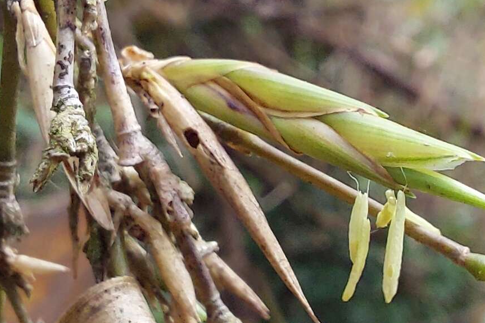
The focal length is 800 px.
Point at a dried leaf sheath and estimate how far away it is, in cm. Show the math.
Pixel: (41, 98)
Edge pixels: (16, 4), (105, 229)
Size in the image = √((105 − 16)² + (229 − 4)²) = 242 px
Real size ≈ 2.4 cm
Depth = focal length × real size ÷ size in the image = 800 × 2.4 ÷ 242 = 7.9 cm
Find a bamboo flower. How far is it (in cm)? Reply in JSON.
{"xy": [320, 123], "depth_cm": 7.7}
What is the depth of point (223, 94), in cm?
8.2
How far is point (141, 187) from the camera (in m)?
0.08
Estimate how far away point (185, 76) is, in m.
0.08
